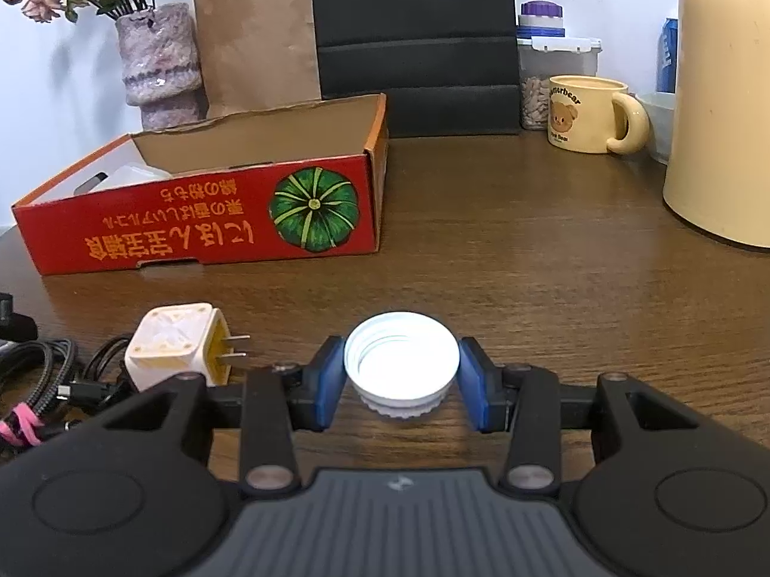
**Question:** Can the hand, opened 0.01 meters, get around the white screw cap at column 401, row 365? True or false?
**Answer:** False

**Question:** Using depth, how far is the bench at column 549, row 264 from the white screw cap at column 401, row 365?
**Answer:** Roughly 0.166 meters

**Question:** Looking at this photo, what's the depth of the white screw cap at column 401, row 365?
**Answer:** Roughly 0.136 meters

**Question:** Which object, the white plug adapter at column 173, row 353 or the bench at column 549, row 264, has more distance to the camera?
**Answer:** The bench

